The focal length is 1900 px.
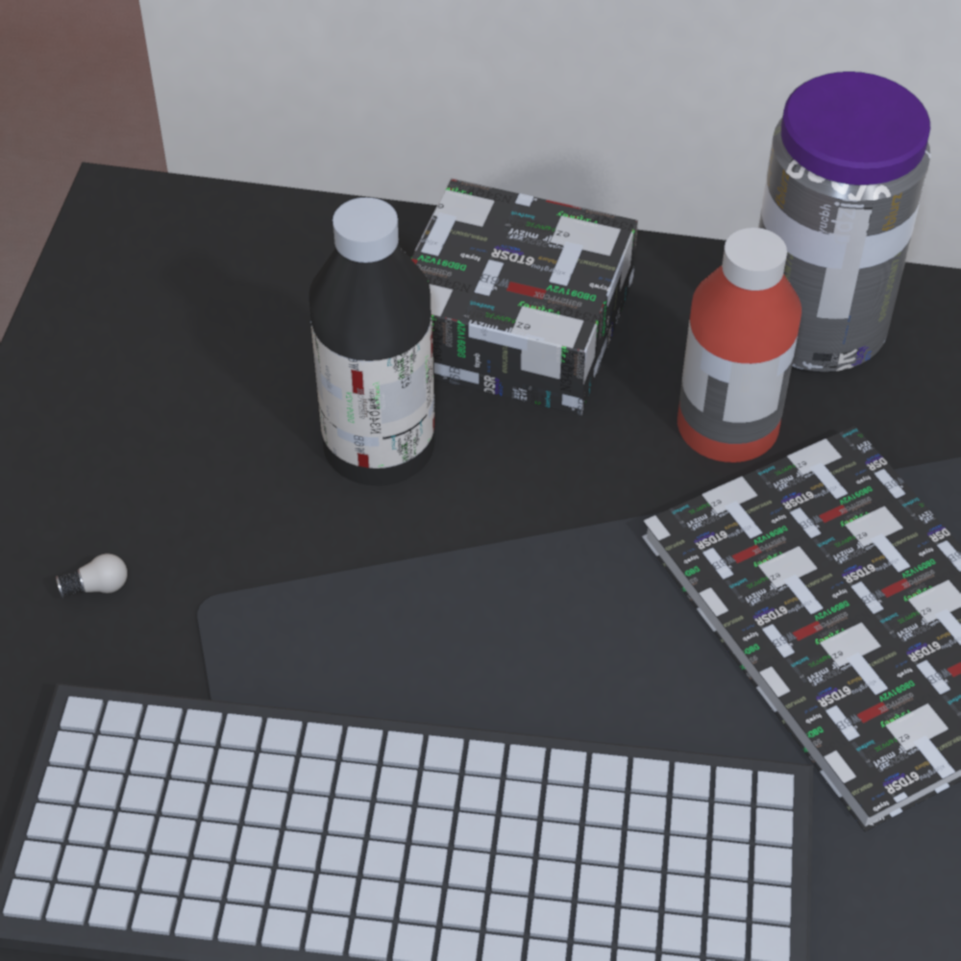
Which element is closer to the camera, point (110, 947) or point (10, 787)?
point (110, 947)

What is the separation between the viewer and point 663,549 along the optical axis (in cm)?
95.9

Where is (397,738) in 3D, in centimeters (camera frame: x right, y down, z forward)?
(-3.8, 11.9, 88.0)

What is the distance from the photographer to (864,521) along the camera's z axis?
96.4 cm

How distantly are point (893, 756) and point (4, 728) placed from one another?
41.8 centimetres

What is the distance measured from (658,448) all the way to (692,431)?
2.1 centimetres

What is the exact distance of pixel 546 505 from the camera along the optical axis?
991 millimetres

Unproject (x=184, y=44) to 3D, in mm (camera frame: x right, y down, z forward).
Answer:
(-200, -293, 1281)

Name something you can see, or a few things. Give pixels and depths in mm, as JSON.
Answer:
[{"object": "bottle", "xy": [739, 351], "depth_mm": 943}]

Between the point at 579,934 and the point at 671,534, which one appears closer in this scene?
the point at 579,934

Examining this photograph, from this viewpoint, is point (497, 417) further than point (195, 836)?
Yes

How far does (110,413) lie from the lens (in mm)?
1030

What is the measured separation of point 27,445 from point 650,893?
16.40 inches

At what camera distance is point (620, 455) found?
1.012 meters

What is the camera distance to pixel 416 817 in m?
0.855

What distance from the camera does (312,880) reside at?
33.01 inches

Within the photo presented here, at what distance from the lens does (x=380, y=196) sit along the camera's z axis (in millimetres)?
1358

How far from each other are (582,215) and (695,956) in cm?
42.5
